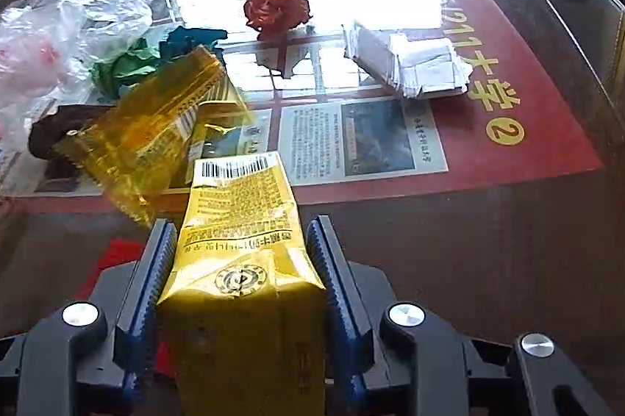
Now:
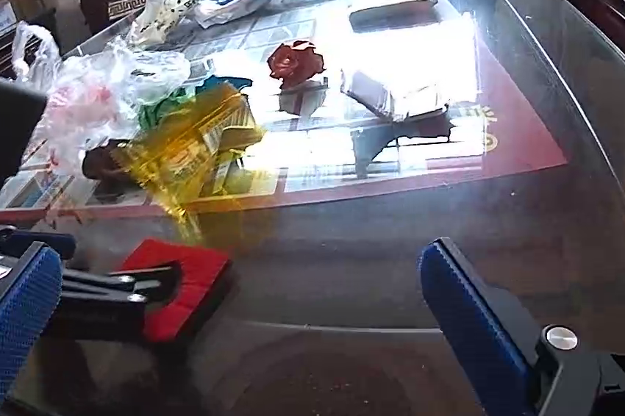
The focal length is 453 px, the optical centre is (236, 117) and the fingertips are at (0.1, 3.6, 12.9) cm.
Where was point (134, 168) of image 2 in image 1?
[89, 163]
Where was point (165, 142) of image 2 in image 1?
[126, 123]
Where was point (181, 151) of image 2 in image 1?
[147, 134]
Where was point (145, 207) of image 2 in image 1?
[104, 200]
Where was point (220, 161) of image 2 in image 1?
[193, 141]
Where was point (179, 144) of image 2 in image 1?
[145, 125]
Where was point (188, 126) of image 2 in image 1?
[156, 105]
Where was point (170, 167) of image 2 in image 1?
[133, 151]
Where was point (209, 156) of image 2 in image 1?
[180, 138]
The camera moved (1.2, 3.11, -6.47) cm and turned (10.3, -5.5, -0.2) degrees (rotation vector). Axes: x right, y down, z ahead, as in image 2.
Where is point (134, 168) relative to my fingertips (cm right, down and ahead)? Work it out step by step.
Same point in image 1: (89, 163)
Lens distortion: small
With the camera's turn undone = (89, 163) rotated by (-10.3, 5.5, 0.2) degrees = (131, 245)
Disparity in y = 245 − 168 = 77 px
Pixels from centre = 245 − 117 = 128 px
Depth = (focal length × move down − pixels from centre × move ahead) / disparity = (453 × 3.11 − 128 × (-6.47)) / 77 = (1408.83 − (-828.16)) / 77 = 2236.99 / 77 = 29.1 cm
Right of the camera ≈ -6.7 cm
Down from the camera ≈ 3.4 cm
Offset = (right, down, depth) − fingertips = (-6.7, 3.4, 29.1) − (0.1, 3.6, 12.9) = (-6.8, -0.2, 16.2) cm
Is that point where the fingertips would close? no
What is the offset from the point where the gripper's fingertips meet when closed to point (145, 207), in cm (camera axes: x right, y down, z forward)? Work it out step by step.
Same point in image 1: (104, 200)
Lens distortion: small
With the camera's turn undone = (104, 200) rotated by (-10.3, 5.5, 0.2) degrees = (144, 285)
Disparity in y = 285 − 207 = 78 px
Pixels from centre = 285 − 117 = 168 px
Depth = (focal length × move down − pixels from centre × move ahead) / disparity = (453 × 3.11 − 168 × (-6.47)) / 78 = (1408.83 − (-1086.96)) / 78 = 2495.79 / 78 = 32.0 cm
Right of the camera ≈ -6.6 cm
Down from the camera ≈ 6.6 cm
Offset = (right, down, depth) − fingertips = (-6.6, 6.6, 32.0) − (0.1, 3.6, 12.9) = (-6.7, 3.0, 19.1) cm
Is that point where the fingertips would close? no
